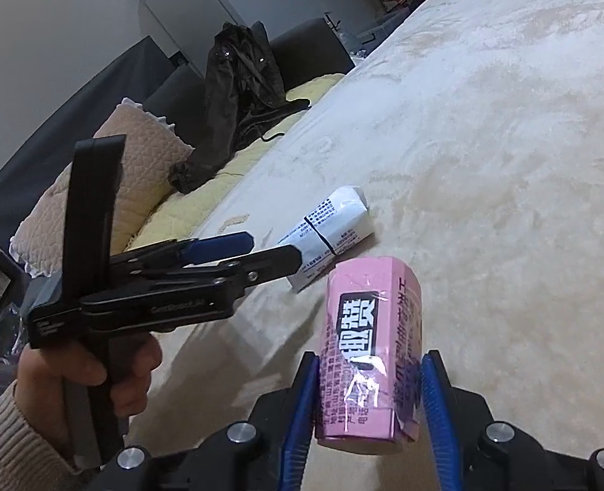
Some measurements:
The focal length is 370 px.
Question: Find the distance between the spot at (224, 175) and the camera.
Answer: about 42.4 inches

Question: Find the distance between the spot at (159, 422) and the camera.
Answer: about 10.6 inches

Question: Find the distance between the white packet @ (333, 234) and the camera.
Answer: about 10.1 inches

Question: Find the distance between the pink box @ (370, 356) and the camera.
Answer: about 4.1 inches

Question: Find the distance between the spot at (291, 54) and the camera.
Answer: about 49.3 inches

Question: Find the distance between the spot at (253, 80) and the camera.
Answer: about 47.4 inches

